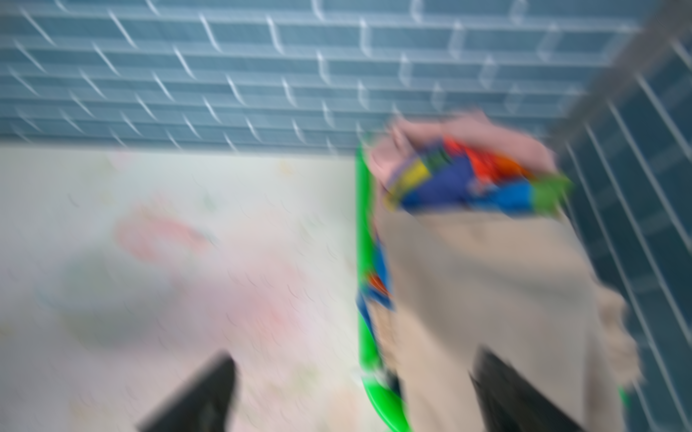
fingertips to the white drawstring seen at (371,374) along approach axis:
87 millimeters
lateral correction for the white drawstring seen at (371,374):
Right
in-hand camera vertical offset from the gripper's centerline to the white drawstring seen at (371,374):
Down by 140 millimeters
